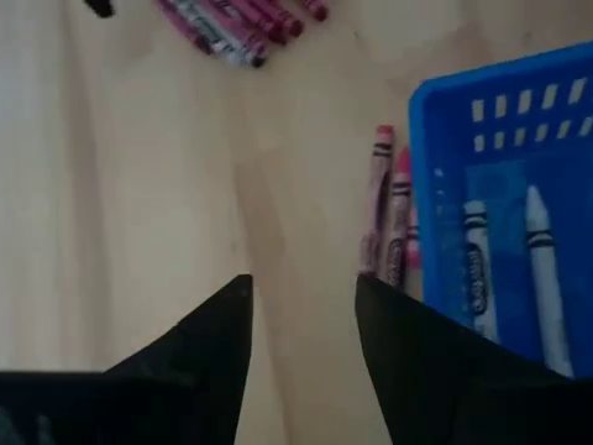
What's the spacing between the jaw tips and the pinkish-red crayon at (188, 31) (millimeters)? About 217 millimeters straight-line.
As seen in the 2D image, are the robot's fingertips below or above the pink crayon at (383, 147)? In the 2D image, the robot's fingertips are below the pink crayon at (383, 147).
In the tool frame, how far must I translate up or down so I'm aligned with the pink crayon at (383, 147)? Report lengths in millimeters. Shift 26 millimeters up.
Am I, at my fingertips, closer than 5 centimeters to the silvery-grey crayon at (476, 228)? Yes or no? No.
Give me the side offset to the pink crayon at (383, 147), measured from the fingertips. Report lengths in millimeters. Looks like 42 millimeters to the right.
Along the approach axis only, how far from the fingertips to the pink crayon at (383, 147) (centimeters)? Close to 9.4 centimeters.
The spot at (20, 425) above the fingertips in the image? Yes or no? No.
